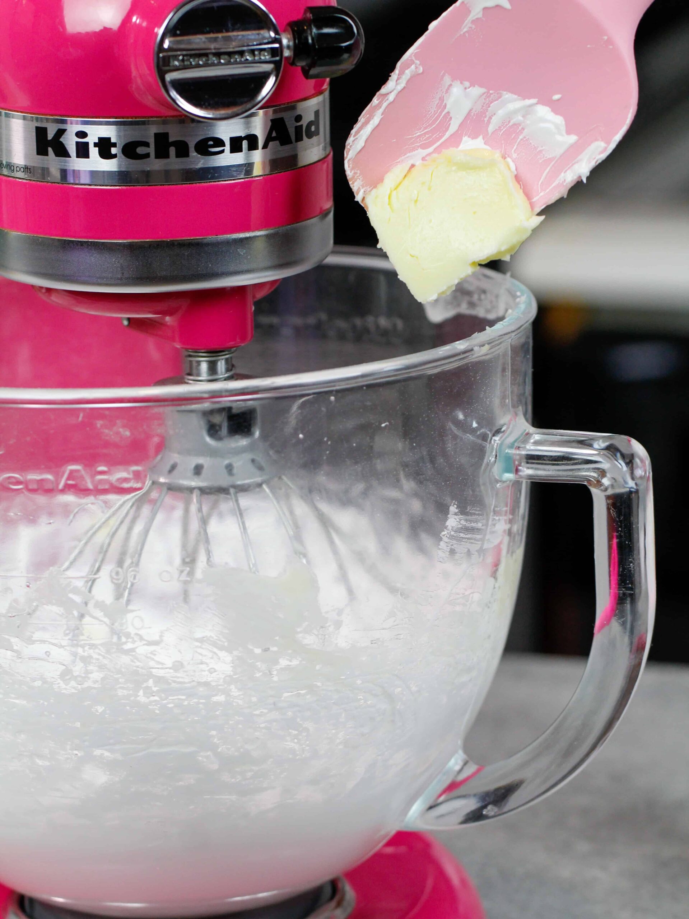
real length of the glass bowl handle @ 613,621? Roughly is fine. About 0.13 m.
Tell me how wide the black mixer lever knob @ 326,42 is. Roughly is fine. About 0.02 m.
What is the true 3D distance from the black mixer lever knob @ 326,42 to the kitchenaid logo text @ 171,141? Roughly is fine. About 0.06 m.
Need to know how long the kitchenaid logo text @ 171,141 is before moving on. Roughly is fine. About 0.09 m.
Can you tell whether the pale yellow butter chunk @ 449,217 is broader than 0.02 m? Yes.
